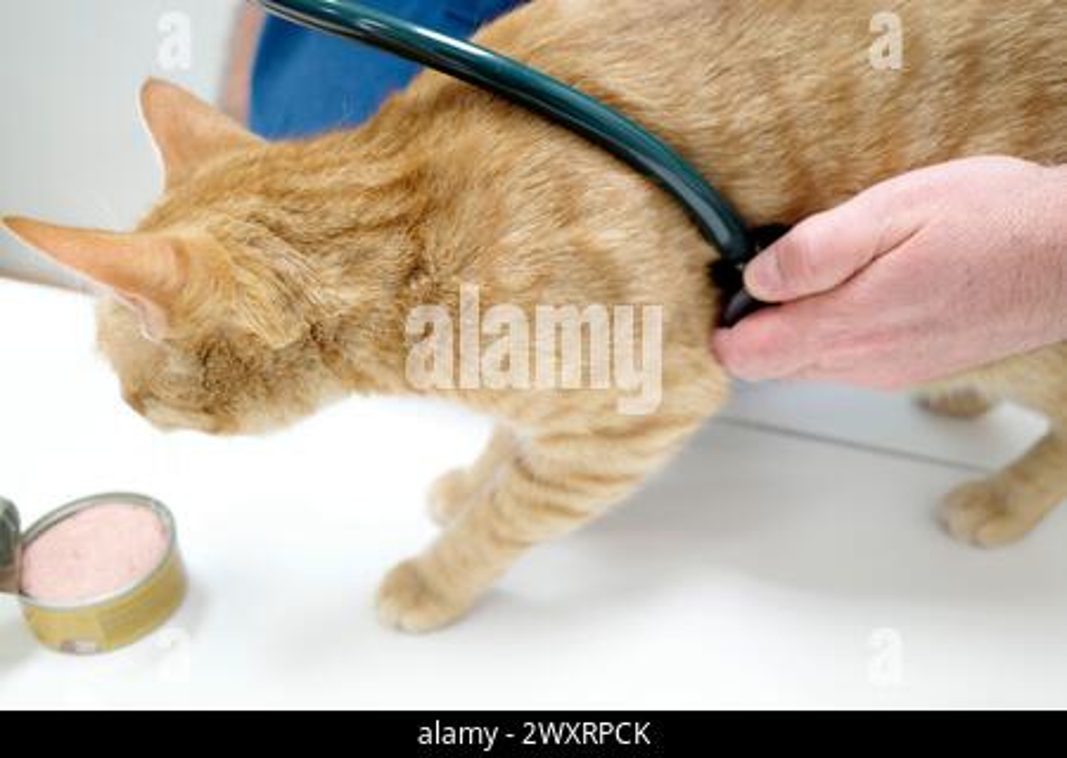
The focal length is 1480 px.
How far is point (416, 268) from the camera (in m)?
0.606
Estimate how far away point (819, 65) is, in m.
0.607
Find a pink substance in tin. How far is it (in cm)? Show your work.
Pixel: (93, 555)
Edge pixels: (22, 581), (164, 527)
Apparent size = √((164 - 22)² + (581 - 527)²) = 152 px
Physical size ≈ 7.0 cm
Depth = focal length · physical size / apparent size = 1480 · 7.0 / 152 = 68.2 cm
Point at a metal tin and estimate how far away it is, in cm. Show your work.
Pixel: (112, 607)
Edge pixels: (46, 645), (176, 531)
Apparent size = √((176 - 46)² + (645 - 531)²) = 173 px
Physical size ≈ 7.8 cm
Depth = focal length · physical size / apparent size = 1480 · 7.8 / 173 = 66.7 cm
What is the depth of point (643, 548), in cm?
73.0
